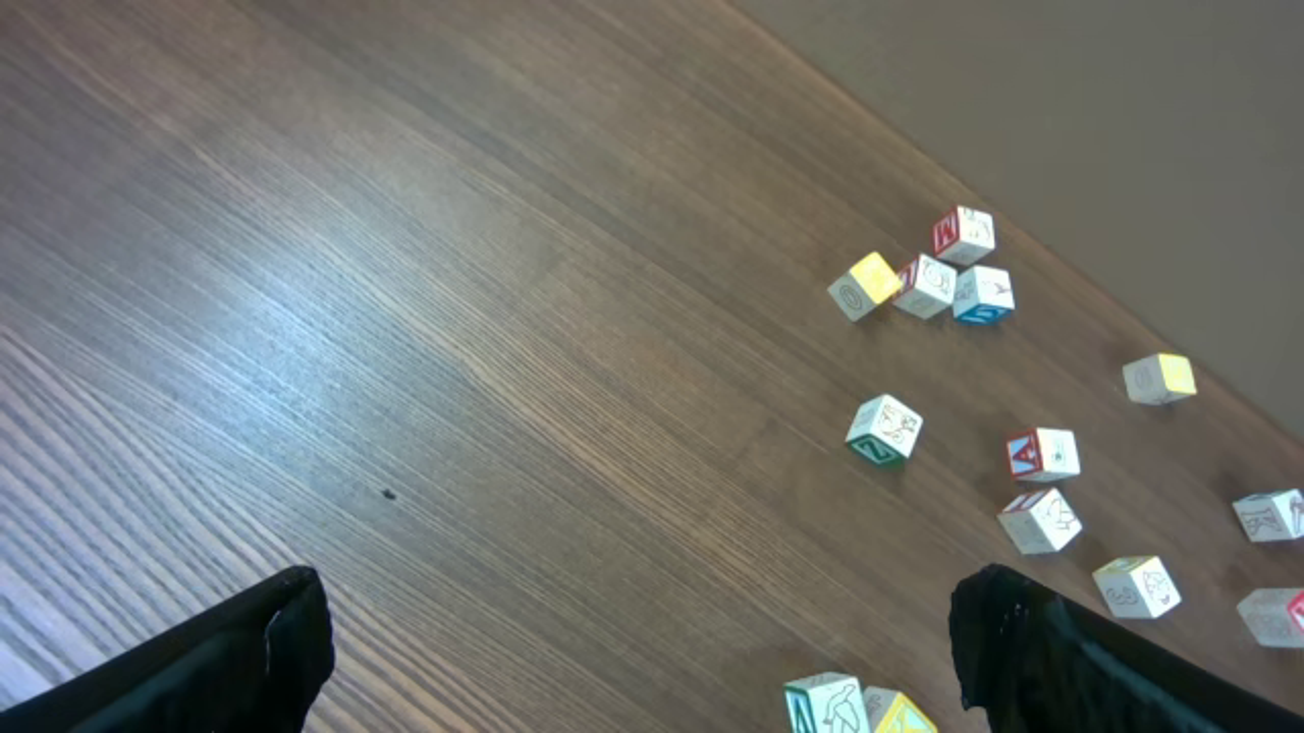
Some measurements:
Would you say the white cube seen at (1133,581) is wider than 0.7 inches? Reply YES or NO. YES
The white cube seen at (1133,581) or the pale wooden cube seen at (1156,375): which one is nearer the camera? the white cube
